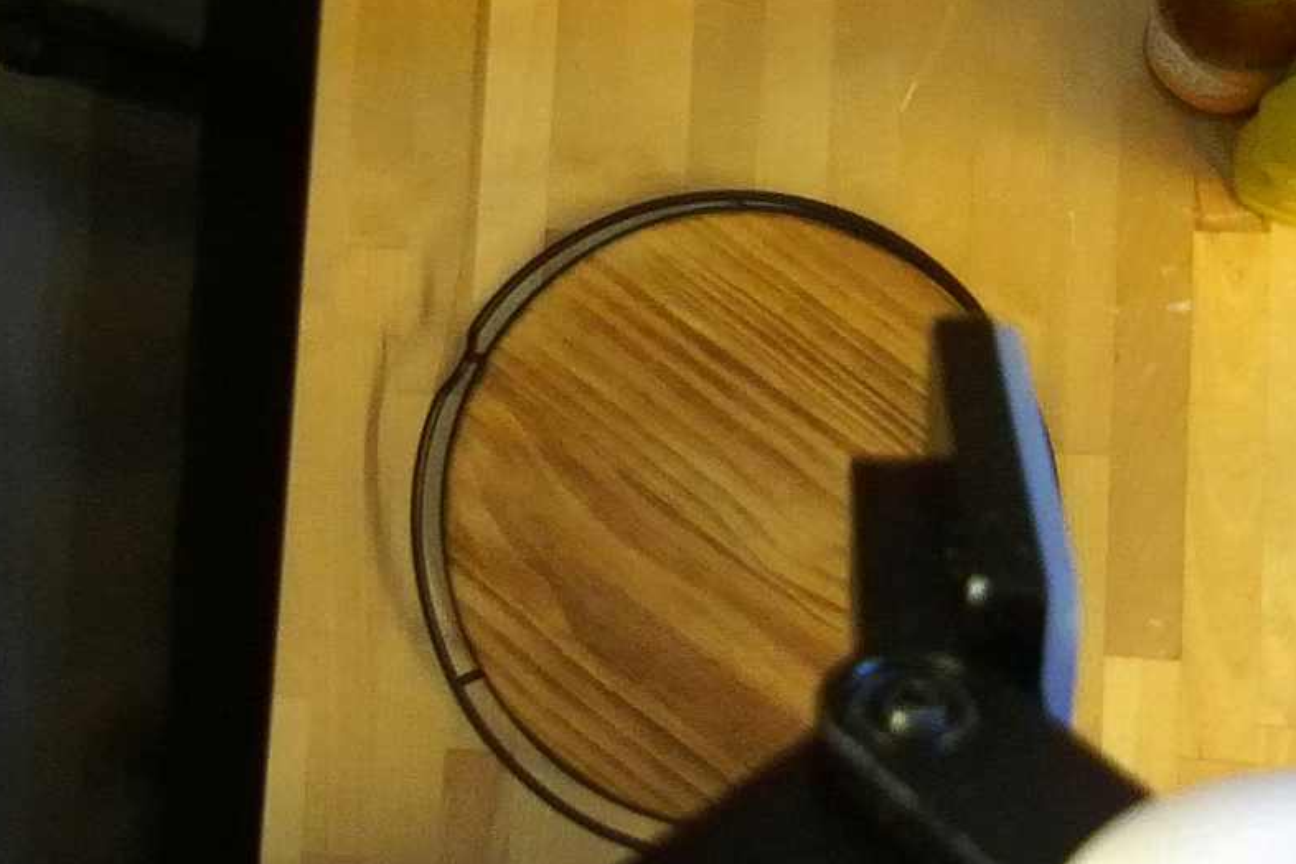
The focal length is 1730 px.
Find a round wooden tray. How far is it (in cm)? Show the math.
Position in the image: (694, 363)
Endpoints: (532, 787), (774, 193)
Span in the image = √((774 − 532)² + (787 − 193)²) = 641 px
Actual span ≈ 24.2 cm
Depth = focal length × actual span ÷ span in the image = 1730 × 24.2 ÷ 641 = 65.3 cm
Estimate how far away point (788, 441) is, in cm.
64.7
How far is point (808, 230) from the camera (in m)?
0.654
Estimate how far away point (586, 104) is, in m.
0.695
